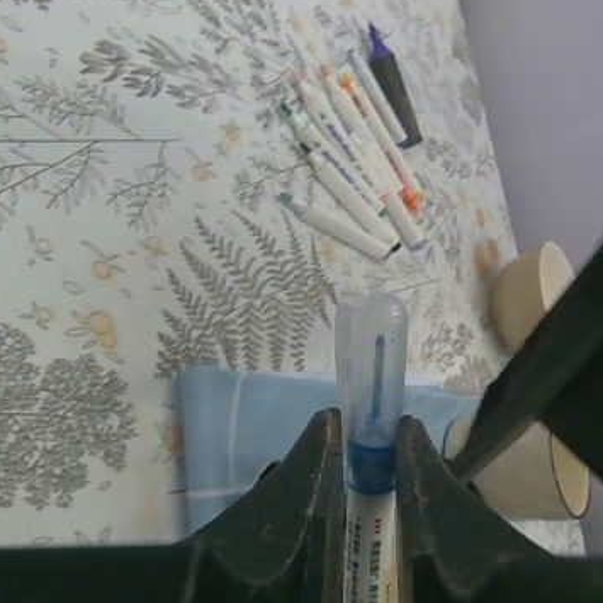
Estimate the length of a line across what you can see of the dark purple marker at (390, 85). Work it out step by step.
True size ≈ 9.7 cm
Edges: (370, 26), (411, 145)
Size in pixels = √((411 − 370)² + (145 − 26)²) = 126 px
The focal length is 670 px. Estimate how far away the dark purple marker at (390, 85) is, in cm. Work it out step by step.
Distance = focal length × true size / size in pixels = 670 × 9.7 / 126 = 51.6 cm
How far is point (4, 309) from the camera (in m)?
0.246
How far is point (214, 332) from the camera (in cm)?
33.4
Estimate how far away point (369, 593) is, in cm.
15.3
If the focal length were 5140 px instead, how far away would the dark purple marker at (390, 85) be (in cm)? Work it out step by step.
Distance = focal length × true size / size in pixels = 5140 × 9.7 / 126 = 395.7 cm
